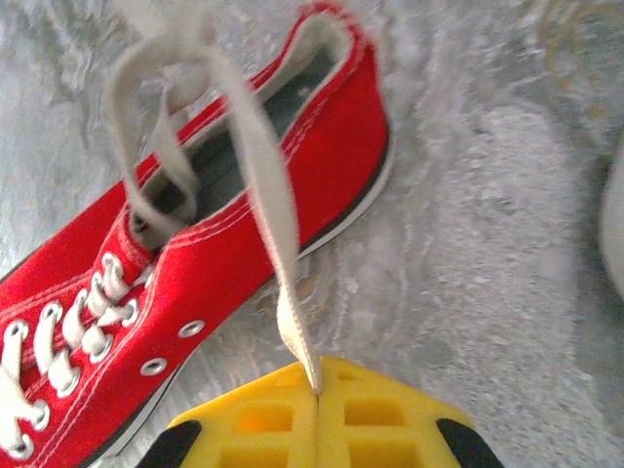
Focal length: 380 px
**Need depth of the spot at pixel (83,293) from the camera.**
~6in

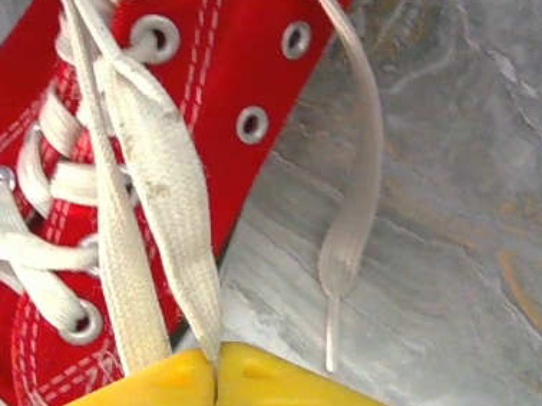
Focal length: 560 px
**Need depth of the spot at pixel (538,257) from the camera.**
~6in

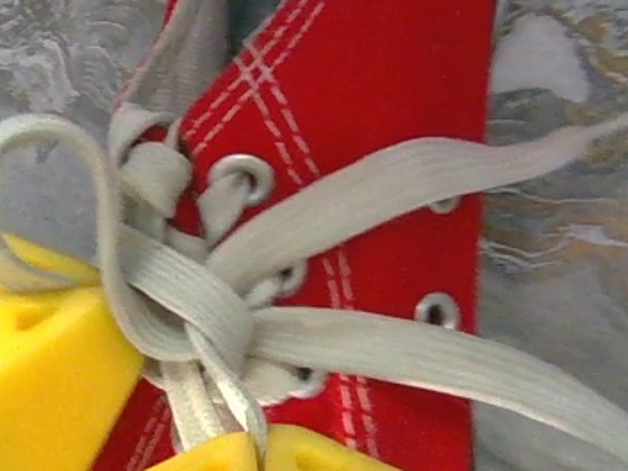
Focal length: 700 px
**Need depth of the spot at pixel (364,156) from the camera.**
~4in

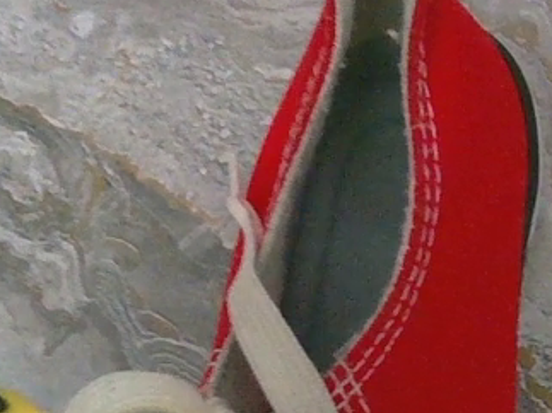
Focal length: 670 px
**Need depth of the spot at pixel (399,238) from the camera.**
~5in

